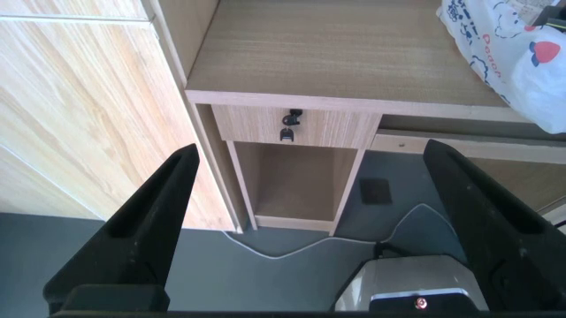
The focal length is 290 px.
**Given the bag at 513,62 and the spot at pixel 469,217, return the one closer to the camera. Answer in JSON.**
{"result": "spot at pixel 469,217"}

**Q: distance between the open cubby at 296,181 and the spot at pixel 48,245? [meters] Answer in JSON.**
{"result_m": 0.886}

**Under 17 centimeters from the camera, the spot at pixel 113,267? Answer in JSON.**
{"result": true}

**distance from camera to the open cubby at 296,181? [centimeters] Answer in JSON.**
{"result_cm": 99.9}

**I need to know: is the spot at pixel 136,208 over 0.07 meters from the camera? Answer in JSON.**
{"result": true}

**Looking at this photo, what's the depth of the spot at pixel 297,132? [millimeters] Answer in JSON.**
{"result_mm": 524}

